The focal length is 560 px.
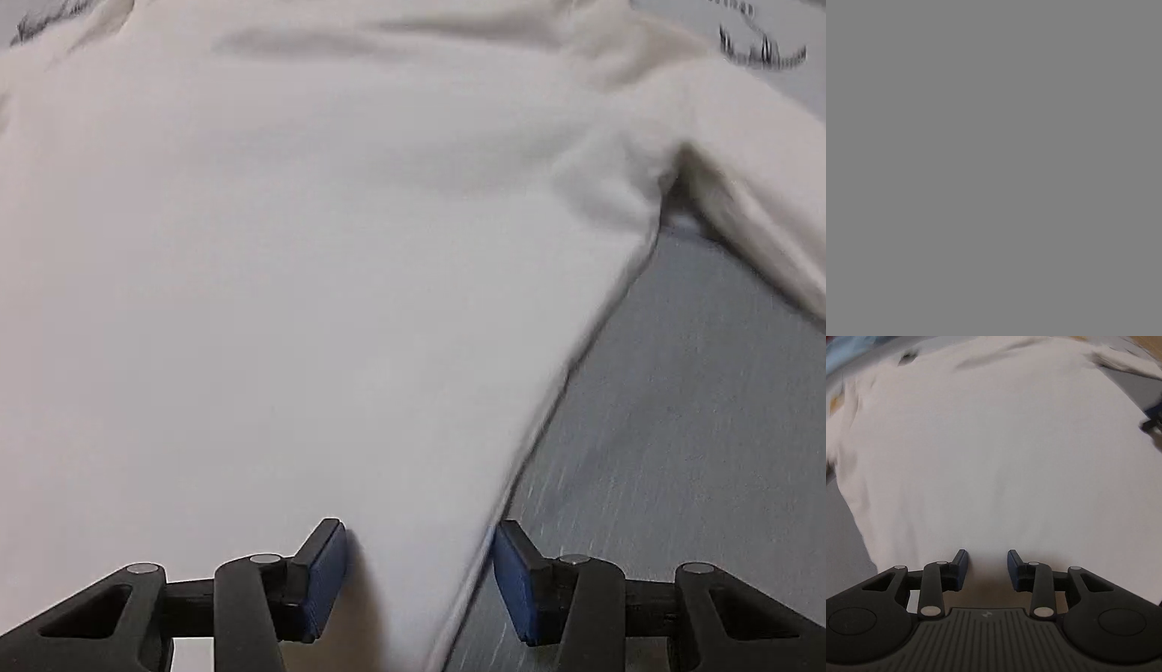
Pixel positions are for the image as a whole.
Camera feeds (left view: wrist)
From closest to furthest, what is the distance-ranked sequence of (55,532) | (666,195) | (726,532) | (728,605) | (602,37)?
(728,605) < (726,532) < (55,532) < (666,195) < (602,37)

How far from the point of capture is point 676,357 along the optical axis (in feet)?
0.60

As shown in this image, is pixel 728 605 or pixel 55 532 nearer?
pixel 728 605

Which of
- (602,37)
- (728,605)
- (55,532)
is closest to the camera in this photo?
(728,605)

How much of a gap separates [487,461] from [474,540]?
0.03 metres

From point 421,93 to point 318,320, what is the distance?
0.13 m

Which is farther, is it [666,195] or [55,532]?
[666,195]

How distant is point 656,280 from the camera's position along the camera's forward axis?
0.651 ft

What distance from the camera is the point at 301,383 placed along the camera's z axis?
7.45 inches

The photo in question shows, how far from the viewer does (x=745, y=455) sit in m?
0.16

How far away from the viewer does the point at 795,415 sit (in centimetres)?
16.5

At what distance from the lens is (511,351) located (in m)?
0.19

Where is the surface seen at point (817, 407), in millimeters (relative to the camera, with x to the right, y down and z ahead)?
(148, 21, 165)

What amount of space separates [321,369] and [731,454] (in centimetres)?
14.3

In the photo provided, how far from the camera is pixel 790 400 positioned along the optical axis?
16.8 centimetres

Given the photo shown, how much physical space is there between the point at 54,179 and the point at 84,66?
15.7 cm

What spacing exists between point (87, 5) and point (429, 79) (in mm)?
453

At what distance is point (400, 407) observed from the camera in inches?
7.11

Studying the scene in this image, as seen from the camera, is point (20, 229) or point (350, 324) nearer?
point (350, 324)

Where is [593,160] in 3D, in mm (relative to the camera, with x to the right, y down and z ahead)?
(74, -74, 217)

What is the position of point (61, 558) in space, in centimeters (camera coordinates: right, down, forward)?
(-13.4, 7.9, 16.9)

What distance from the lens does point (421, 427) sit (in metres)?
0.18

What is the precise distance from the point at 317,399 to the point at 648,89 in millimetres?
207
